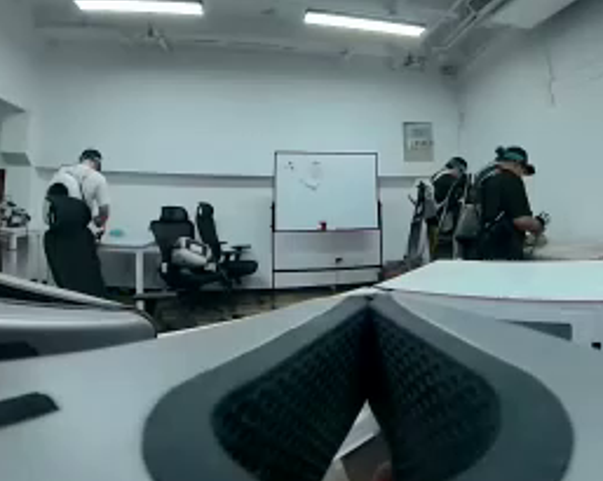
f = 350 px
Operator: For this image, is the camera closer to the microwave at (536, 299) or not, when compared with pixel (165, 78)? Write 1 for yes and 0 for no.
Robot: 1
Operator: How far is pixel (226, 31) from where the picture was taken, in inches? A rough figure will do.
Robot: Looks like 149 in.
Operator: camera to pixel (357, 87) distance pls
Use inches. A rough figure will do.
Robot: Looks like 167 in.
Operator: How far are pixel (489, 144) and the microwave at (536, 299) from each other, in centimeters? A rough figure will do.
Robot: The distance is about 407 cm.
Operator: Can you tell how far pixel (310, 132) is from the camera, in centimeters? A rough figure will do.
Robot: Somewhere near 426 cm.
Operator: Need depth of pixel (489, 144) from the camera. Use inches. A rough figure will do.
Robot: Around 149 in.
